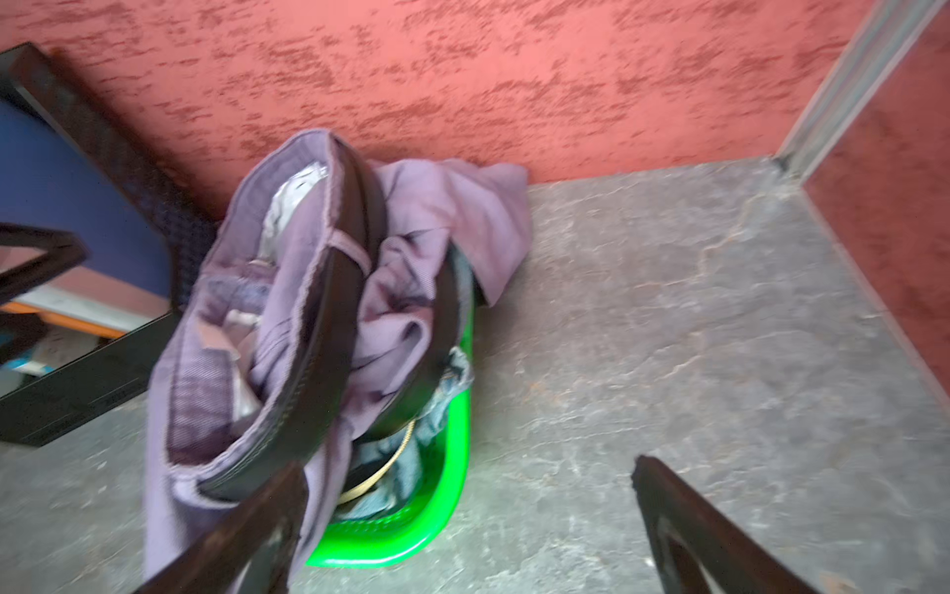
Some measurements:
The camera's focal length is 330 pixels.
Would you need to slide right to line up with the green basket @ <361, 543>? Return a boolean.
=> False
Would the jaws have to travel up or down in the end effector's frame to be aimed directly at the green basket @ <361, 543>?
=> down
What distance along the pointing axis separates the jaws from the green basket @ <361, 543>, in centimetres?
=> 7.0
